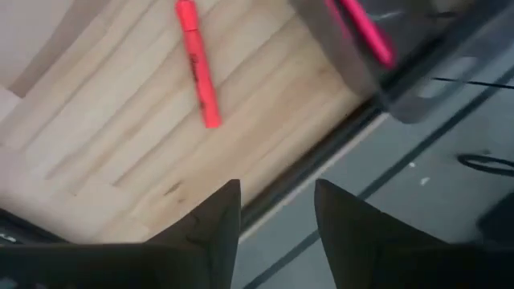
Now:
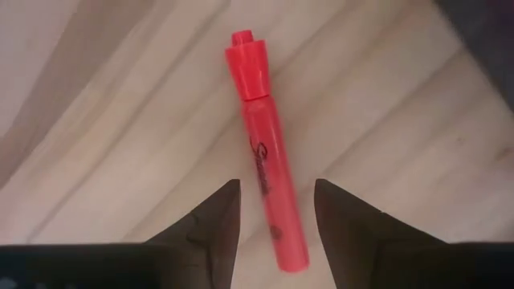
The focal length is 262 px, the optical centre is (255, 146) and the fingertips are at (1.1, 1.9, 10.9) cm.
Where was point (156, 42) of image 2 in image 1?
out of view
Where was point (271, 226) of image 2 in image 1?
[200, 101]
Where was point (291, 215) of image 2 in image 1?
[210, 95]
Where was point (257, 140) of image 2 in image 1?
[192, 53]
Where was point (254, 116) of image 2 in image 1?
[190, 40]
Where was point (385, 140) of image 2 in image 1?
[260, 60]
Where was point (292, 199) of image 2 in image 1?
[212, 89]
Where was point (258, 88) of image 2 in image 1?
[192, 25]
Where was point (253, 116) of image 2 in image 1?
[189, 40]
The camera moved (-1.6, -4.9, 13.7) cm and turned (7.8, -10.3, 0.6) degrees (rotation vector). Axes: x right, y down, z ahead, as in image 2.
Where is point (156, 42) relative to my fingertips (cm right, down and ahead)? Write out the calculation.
Match in image 1: out of view, so can't triangulate
Estimated depth ≈ 12.0 cm
Right of the camera = (x − centre x) × depth ÷ focal length = (156 − 255) × 12.0 ÷ 262 = -4.5 cm
Down from the camera = (y − centre y) × depth ÷ focal length = (42 − 146) × 12.0 ÷ 262 = -4.8 cm
Offset = (right, down, depth) − fingertips = (-4.5, -4.8, 12.0) − (1.1, 1.9, 10.9) = (-5.6, -6.7, 1.1) cm
Would closing now pinch that exact spot? no
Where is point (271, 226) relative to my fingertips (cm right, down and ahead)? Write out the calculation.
Match in image 1: (200, 101)
Lens distortion: small
Without the rotation = (200, 101) rotated by (-7.8, 10.3, -0.6) degrees = (248, 138)
Parallax in y = 138 − 226 = -88 px
Pixels from centre = 138 − 146 = -8 px
Depth = (focal length × move down − pixels from centre × move ahead) ÷ parallax = (262 × (-4.9) − (-8) × 13.7) ÷ (-88) = (-1283.8 − (-109.6)) ÷ (-88) = -1174.2 ÷ (-88) = 13.3 cm
Right of the camera = (x − centre x) × depth ÷ focal length = (271 − 255) × 13.3 ÷ 262 = 0.8 cm
Down from the camera = (y − centre y) × depth ÷ focal length = (226 − 146) × 13.3 ÷ 262 = 4.1 cm
Offset = (right, down, depth) − fingertips = (0.8, 4.1, 13.3) − (1.1, 1.9, 10.9) = (-0.3, 2.2, 2.4) cm
Would closing now pinch that exact spot? no
